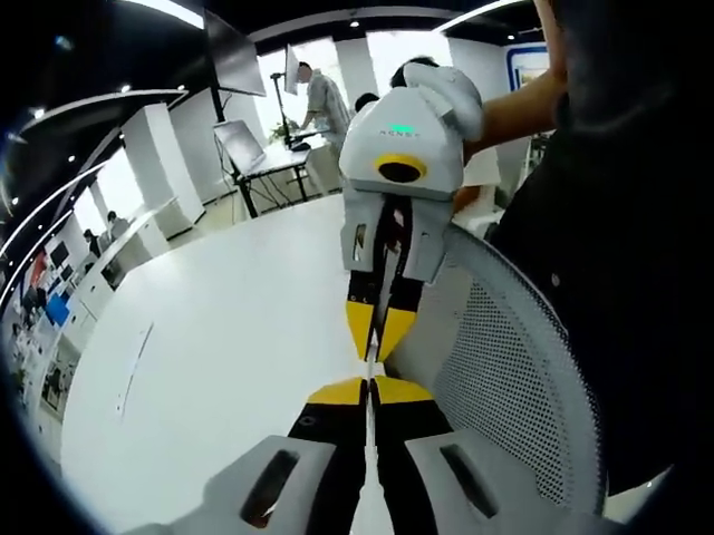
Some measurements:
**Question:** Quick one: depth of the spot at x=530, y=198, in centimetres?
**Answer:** ~17.9 cm

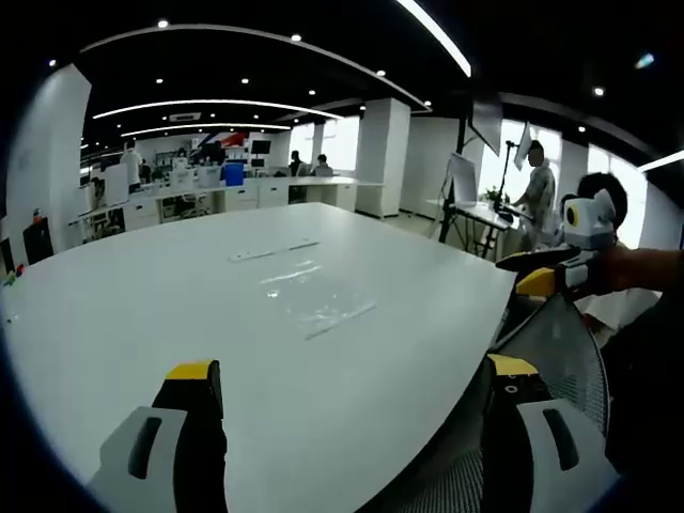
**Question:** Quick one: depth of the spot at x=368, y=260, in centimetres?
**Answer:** ~65.7 cm

